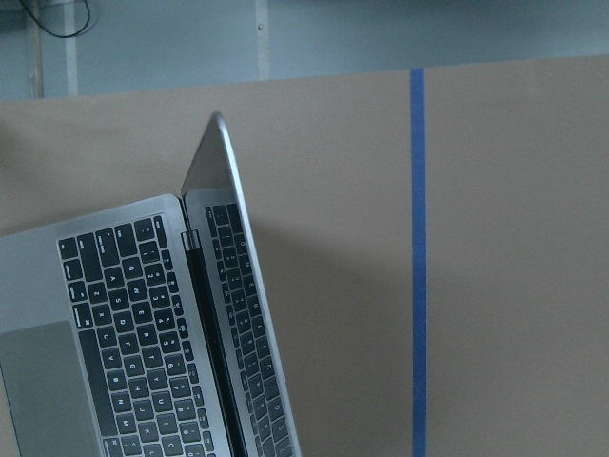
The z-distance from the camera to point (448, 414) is 333 millimeters.
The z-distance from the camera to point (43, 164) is 385 millimeters.
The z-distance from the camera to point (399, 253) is 335 millimeters.
